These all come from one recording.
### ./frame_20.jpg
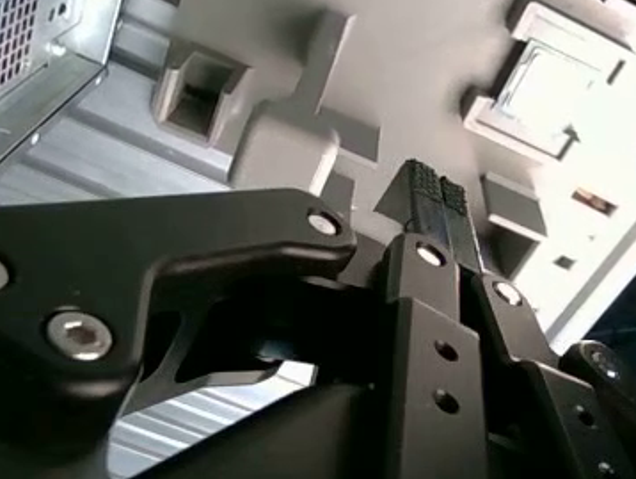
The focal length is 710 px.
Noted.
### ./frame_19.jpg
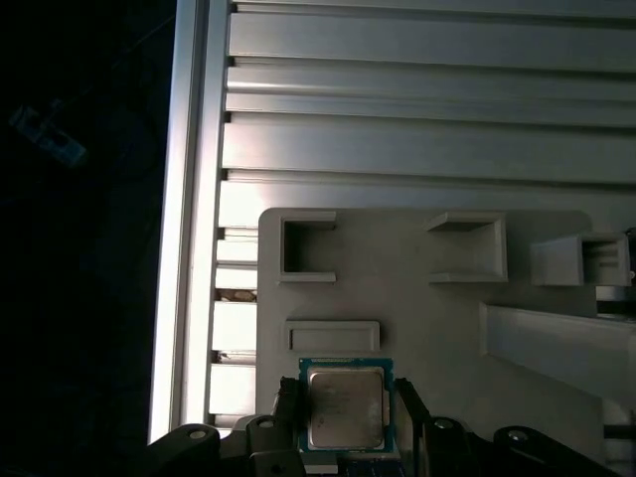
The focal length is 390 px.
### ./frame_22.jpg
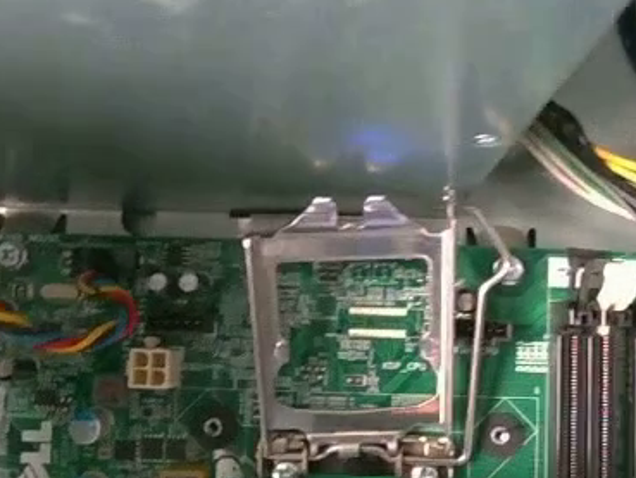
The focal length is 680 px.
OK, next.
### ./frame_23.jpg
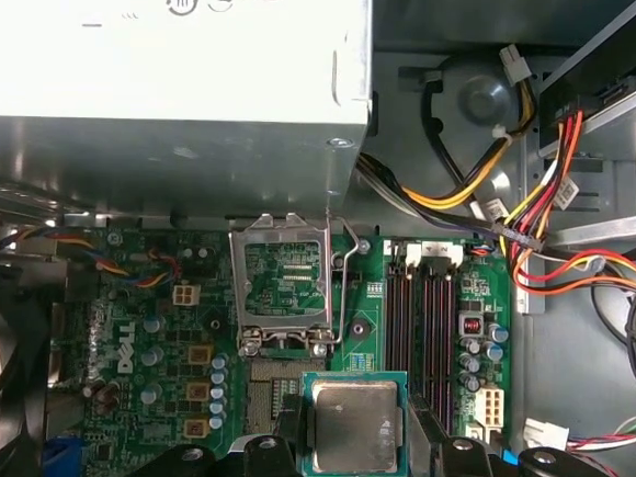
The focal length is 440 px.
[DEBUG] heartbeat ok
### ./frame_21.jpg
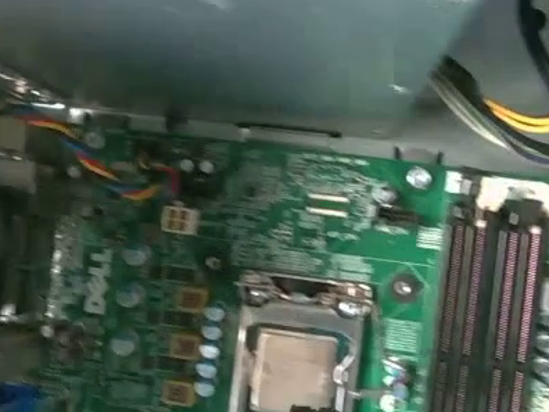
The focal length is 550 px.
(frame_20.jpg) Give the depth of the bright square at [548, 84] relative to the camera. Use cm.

Roughly 33.1 centimeters

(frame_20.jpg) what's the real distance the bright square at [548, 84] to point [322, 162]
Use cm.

Roughly 16.0 centimeters

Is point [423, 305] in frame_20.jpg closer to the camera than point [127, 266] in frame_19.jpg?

Yes

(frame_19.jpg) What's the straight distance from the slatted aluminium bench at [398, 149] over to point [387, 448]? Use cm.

Roughly 18.5 centimeters

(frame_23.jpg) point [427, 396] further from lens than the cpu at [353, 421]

Yes

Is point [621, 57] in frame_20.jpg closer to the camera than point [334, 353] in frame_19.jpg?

No

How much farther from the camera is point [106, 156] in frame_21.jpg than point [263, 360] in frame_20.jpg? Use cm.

11.4 centimeters

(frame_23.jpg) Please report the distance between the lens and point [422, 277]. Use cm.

Roughly 22.4 centimeters

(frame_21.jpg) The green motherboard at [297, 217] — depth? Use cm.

Roughly 21.9 centimeters

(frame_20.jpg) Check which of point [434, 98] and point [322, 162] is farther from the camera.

Point [434, 98]

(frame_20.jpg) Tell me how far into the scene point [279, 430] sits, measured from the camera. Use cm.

Roughly 7.9 centimeters

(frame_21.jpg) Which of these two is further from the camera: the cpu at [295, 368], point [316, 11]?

The cpu at [295, 368]

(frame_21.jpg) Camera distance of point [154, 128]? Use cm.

Roughly 23.4 centimeters

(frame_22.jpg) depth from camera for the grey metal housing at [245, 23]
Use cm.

Roughly 7.7 centimeters

